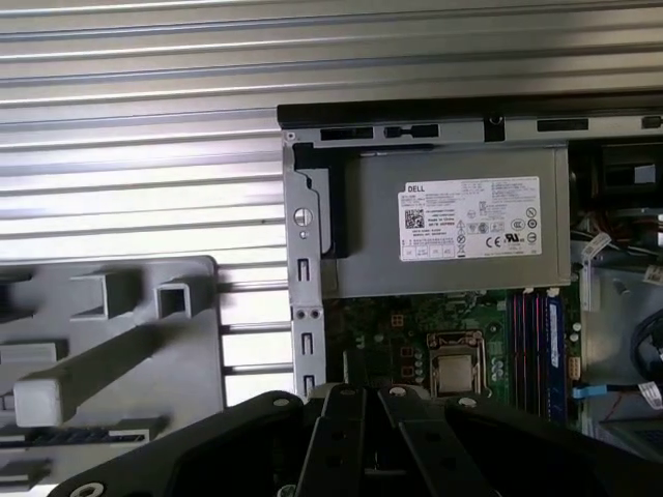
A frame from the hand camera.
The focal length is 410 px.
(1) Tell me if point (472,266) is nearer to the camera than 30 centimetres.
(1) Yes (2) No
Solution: (1)
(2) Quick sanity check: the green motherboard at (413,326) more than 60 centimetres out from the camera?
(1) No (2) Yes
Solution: (1)
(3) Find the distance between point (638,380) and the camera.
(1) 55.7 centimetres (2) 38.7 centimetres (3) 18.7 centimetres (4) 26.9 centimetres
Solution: (2)
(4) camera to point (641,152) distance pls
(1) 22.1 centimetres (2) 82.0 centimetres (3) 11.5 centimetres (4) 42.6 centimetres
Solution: (1)
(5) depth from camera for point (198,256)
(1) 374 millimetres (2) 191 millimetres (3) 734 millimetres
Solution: (1)
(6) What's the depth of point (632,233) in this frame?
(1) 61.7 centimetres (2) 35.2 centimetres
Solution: (2)
